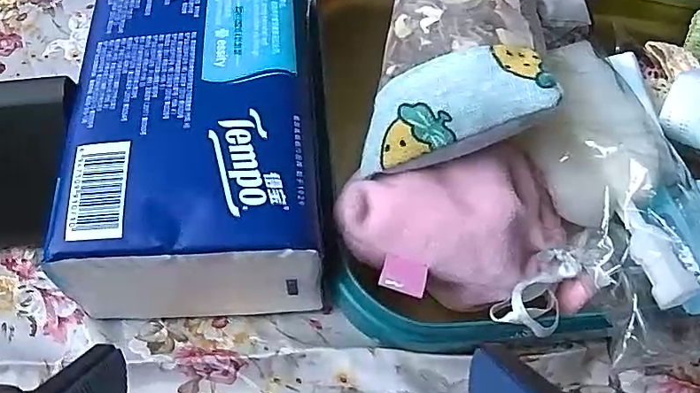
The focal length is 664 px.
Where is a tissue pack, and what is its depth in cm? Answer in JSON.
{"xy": [191, 122], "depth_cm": 23.5}
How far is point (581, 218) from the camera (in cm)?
23.7
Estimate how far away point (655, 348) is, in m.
0.26
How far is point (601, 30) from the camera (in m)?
0.36
